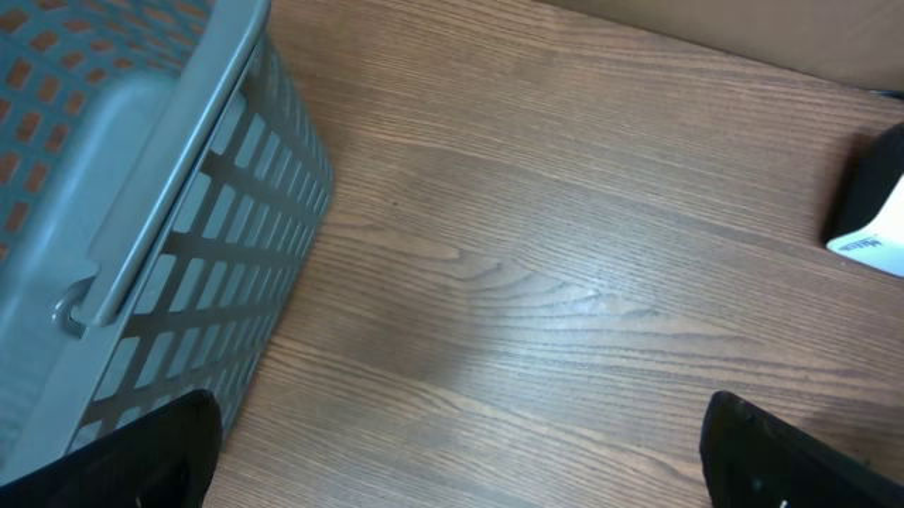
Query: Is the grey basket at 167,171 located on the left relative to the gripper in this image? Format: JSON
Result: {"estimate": true}
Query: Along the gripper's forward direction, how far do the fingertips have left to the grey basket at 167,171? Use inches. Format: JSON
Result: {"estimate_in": 3}
